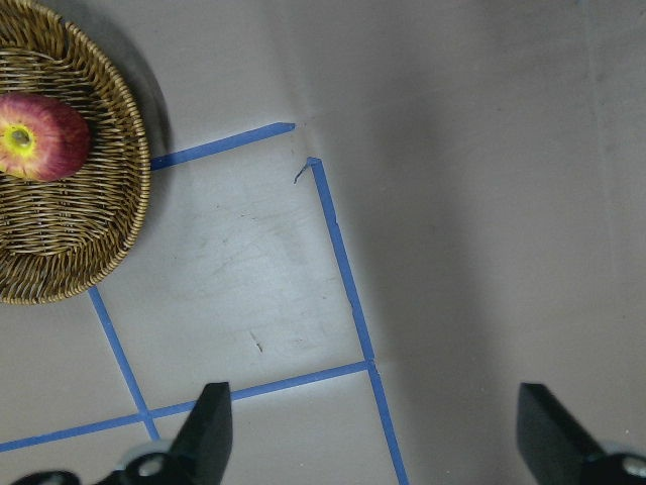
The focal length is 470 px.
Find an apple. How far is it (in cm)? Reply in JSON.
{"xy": [45, 138], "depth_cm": 33.8}
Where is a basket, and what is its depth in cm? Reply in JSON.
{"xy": [68, 229], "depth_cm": 41.8}
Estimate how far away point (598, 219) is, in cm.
40.7
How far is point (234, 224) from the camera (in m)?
0.42
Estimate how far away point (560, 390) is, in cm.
45.3
